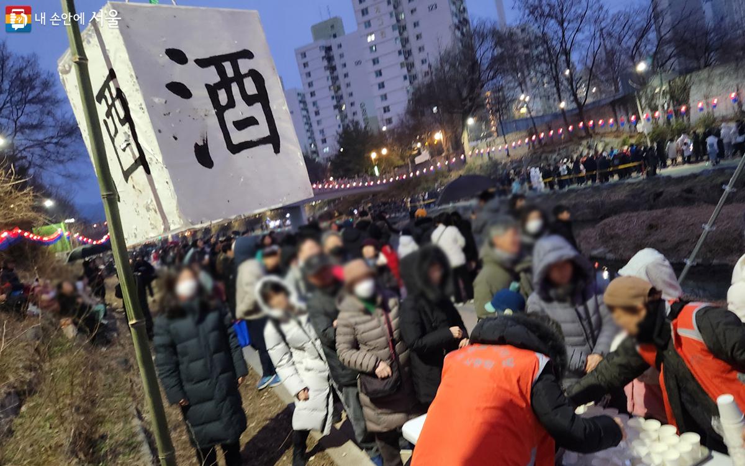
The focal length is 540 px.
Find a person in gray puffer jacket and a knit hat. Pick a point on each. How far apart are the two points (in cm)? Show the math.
Person in gray puffer jacket: at (570, 303), depth ≈ 264.9 cm
Knit hat: at (627, 292), depth ≈ 261.1 cm
Difference in the image plane ≈ 26.6 cm
Depth difference = 264.9 − 261.1 = 3.8 cm
Straight-line distance = √(difference in the image plane² + depth difference²) = √(26.6² + 3.8²) = 26.9 cm
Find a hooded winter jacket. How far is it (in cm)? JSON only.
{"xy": [298, 361], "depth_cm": 401.7}
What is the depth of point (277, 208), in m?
2.81
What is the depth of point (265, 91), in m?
2.97
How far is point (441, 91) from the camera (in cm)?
342.5
